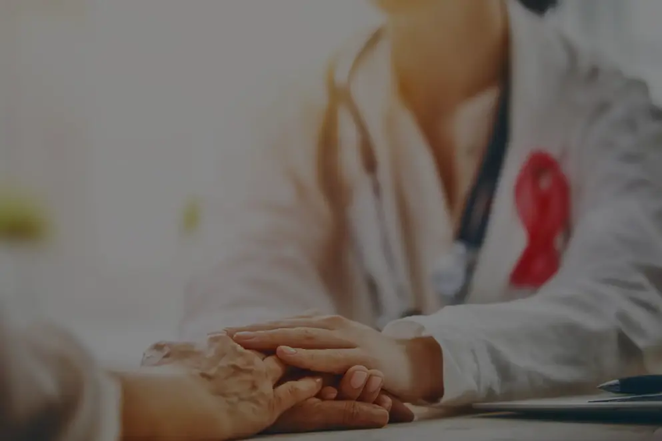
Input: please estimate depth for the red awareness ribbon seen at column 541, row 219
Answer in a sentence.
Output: The range from the camera to the red awareness ribbon seen at column 541, row 219 is 1087 millimetres.
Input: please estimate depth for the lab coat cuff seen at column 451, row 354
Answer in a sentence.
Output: The range from the camera to the lab coat cuff seen at column 451, row 354 is 1016 millimetres.
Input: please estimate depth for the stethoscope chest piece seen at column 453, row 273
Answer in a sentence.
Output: The range from the camera to the stethoscope chest piece seen at column 453, row 273 is 1053 millimetres.
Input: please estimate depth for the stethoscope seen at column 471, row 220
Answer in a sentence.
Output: The range from the camera to the stethoscope seen at column 471, row 220 is 1068 millimetres.
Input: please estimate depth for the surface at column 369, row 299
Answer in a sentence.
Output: The range from the camera to the surface at column 369, row 299 is 1031 millimetres.
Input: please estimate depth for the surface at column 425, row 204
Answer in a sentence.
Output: The range from the camera to the surface at column 425, row 204 is 1062 millimetres.
